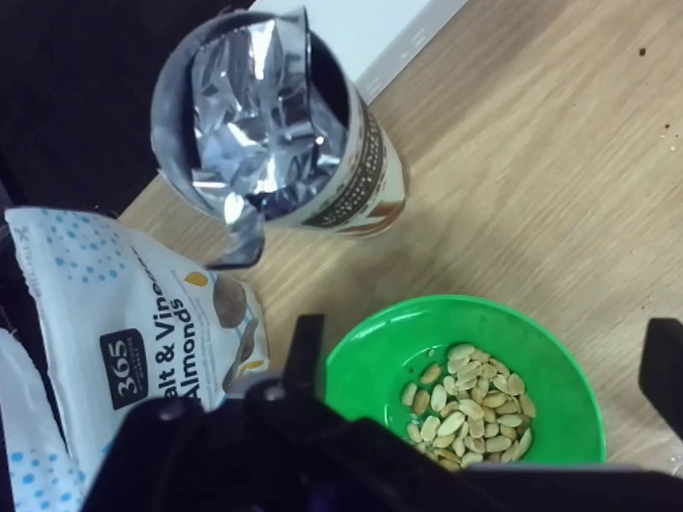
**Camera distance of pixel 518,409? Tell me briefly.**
The camera is 36 centimetres from pixel 518,409.

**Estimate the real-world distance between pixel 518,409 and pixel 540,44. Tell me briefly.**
23 centimetres

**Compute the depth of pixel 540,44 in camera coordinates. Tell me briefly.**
35 centimetres.

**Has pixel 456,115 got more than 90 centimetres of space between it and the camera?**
No

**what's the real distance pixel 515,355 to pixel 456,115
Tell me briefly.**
It comes to 15 centimetres.

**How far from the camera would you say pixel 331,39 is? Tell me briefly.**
The depth is 32 centimetres.

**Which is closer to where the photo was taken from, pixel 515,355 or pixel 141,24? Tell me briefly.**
Pixel 515,355 is nearer the lens.

